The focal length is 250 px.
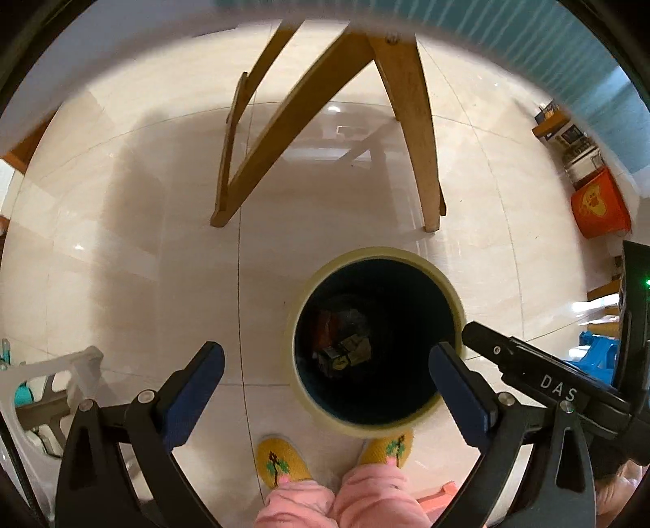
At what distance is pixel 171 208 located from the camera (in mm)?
528

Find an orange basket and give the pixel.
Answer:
(597, 207)

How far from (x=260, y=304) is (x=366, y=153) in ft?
1.523

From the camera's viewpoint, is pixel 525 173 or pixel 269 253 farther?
pixel 525 173

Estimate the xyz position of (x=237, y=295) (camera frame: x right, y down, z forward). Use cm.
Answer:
(-18.3, 4.2, 50.8)

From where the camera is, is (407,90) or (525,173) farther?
(525,173)

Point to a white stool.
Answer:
(85, 370)

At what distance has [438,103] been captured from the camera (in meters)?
0.685

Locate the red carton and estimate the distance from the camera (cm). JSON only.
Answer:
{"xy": [325, 325], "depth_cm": 46.5}

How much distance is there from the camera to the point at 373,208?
571mm

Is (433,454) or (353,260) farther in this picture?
(433,454)

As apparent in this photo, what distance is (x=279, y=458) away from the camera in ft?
1.341

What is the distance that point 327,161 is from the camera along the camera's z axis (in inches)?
23.04

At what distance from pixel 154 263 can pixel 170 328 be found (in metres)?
0.161

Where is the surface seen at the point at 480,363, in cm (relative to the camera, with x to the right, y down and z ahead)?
(39.8, 22.5, 51.7)

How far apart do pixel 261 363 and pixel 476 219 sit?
2.178ft

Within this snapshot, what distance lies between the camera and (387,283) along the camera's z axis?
1.329 ft

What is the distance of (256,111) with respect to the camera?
1.985 ft

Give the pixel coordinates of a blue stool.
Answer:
[597, 349]

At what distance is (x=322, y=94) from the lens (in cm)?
20.1

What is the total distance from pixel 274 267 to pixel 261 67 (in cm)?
47.3
